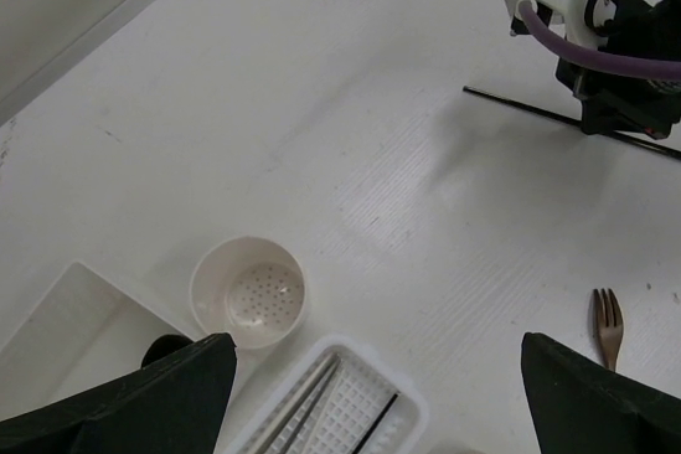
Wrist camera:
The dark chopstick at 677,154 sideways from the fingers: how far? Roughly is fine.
right by 0.27 meters

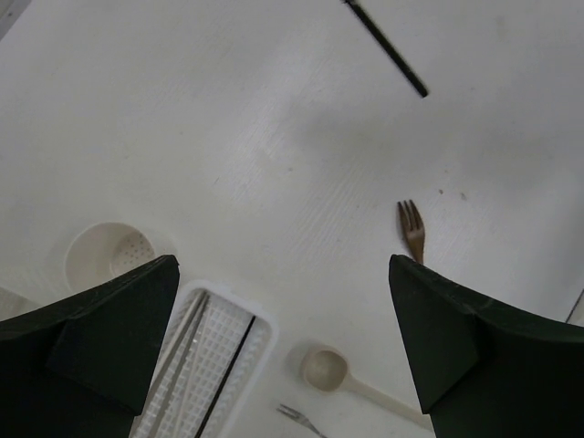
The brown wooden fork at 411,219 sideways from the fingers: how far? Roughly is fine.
right by 0.14 meters

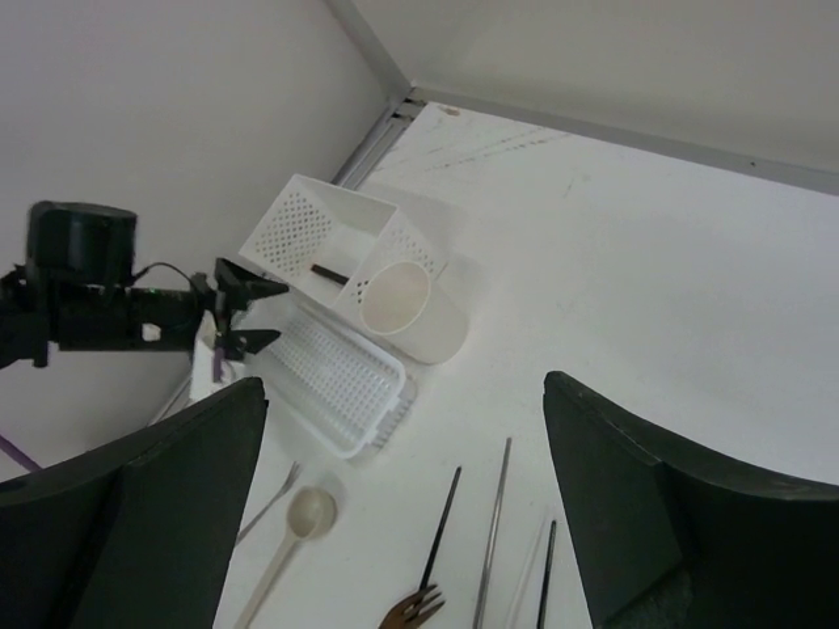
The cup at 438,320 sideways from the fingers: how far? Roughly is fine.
right by 0.02 meters

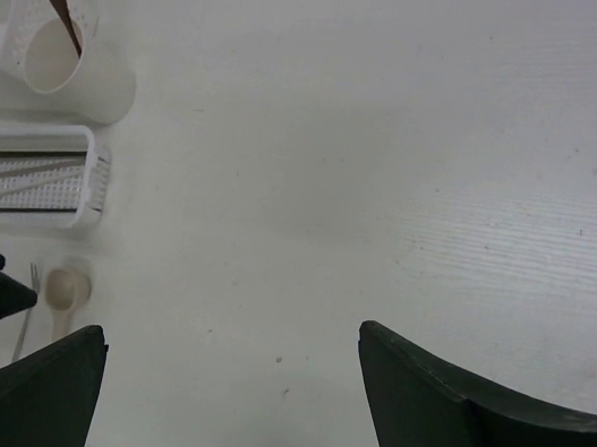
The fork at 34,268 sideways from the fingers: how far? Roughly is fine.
left by 0.23 meters

